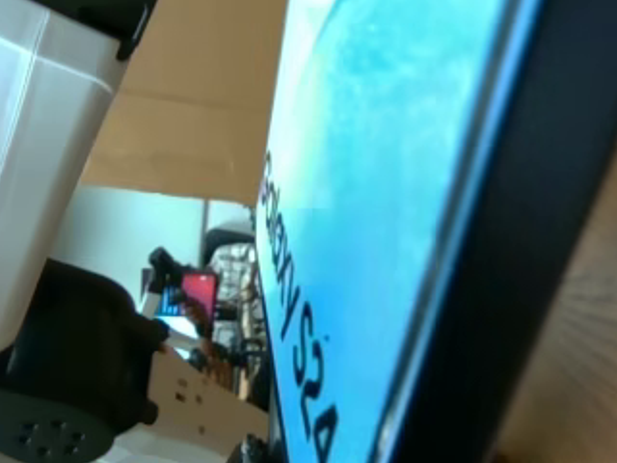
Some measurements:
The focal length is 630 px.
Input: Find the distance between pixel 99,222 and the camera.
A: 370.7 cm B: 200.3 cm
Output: A
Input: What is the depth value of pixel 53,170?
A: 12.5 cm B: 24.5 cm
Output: B
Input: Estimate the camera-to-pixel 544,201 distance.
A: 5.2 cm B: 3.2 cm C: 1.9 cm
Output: A
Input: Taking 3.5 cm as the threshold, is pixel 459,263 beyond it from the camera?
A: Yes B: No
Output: A
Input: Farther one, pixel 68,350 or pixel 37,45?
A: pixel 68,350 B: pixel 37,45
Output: A
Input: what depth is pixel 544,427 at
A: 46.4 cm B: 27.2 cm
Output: A
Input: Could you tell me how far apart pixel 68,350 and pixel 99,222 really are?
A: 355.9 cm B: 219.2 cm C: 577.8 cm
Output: A
